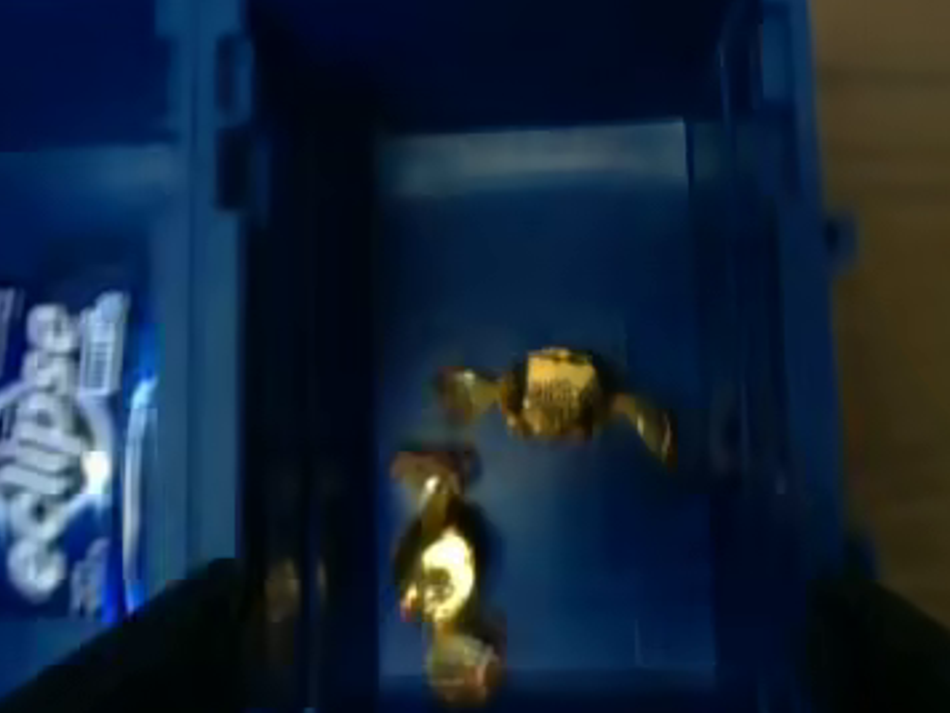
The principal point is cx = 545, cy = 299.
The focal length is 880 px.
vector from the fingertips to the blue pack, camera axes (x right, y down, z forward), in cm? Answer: [-10.3, -0.9, 8.6]
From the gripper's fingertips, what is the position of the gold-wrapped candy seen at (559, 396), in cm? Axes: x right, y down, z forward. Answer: [0.3, -0.8, 10.2]
